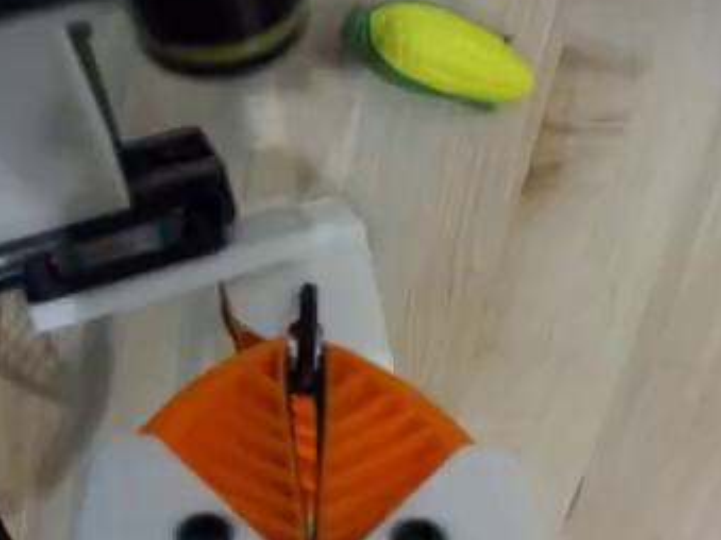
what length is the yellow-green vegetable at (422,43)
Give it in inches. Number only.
3.4
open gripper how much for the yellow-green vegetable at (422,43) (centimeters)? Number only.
3.4
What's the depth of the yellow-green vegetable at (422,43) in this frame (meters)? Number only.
0.329
